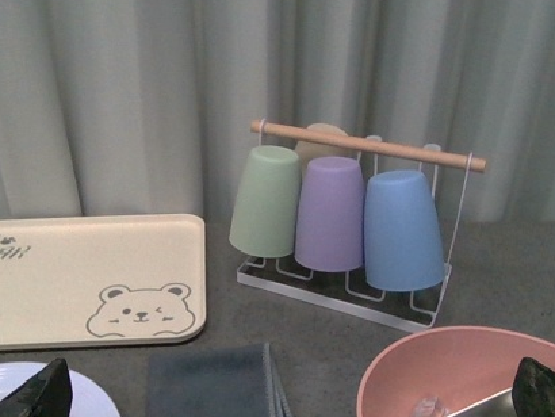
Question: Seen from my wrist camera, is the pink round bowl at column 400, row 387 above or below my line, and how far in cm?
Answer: Down 22.8 centimetres.

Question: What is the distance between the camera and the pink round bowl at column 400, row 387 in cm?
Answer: About 41.3 centimetres.

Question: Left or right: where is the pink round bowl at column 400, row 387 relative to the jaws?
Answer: Right.

